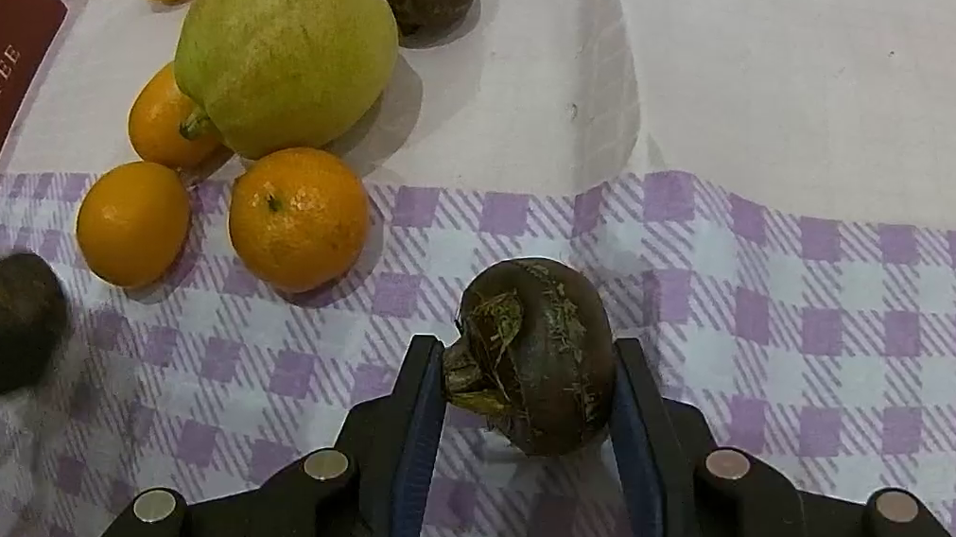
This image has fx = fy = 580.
Q: quick q: the large green pear or the dark brown fruit located at (x=534, y=359), which is smaller in real life?
A: dark brown fruit
Q: As the camera sees it, how much left or right, up or down, and forward or back does the large green pear located at (x=287, y=35) need to travel to get to the dark brown fruit located at (x=534, y=359)? Report lengths in cm. Positive means right and down and forward.
A: [6, 7, -3]
